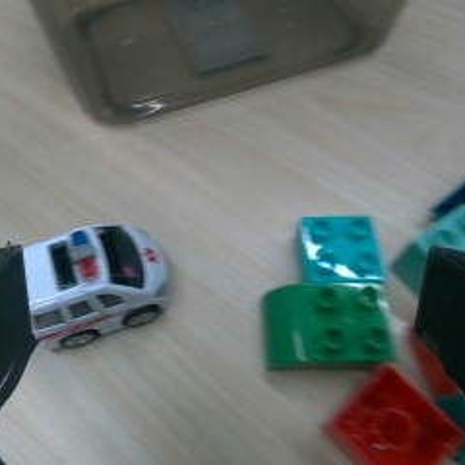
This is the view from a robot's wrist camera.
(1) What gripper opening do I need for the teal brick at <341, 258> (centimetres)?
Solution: 3.3 centimetres
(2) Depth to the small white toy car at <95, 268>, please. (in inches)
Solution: 6.4 inches
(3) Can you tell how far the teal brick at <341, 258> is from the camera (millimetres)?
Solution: 178 millimetres
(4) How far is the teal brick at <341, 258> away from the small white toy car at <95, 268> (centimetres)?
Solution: 10.2 centimetres
